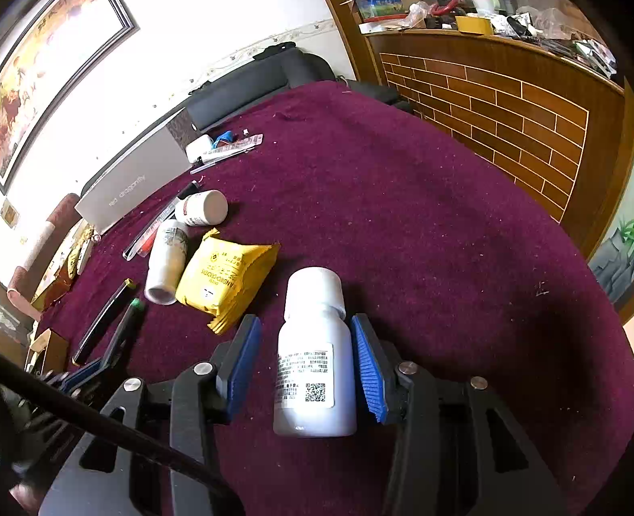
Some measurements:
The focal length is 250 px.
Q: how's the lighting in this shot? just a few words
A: bright and fairly even
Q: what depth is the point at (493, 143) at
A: Close to 56.2 centimetres.
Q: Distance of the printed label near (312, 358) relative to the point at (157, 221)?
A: Just about 28.1 centimetres.
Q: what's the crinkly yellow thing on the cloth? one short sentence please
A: it's a small yellow packet with some printing on it.
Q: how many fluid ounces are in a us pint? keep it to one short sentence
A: there are 16 us fluid ounces in a us pint.
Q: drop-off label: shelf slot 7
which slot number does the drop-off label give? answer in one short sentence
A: the label says slot 7.
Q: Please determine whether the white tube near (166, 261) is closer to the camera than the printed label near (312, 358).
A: nope
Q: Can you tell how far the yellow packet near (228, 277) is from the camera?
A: I'd say 14.0 centimetres.
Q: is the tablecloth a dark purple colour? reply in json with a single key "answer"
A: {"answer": "yes"}
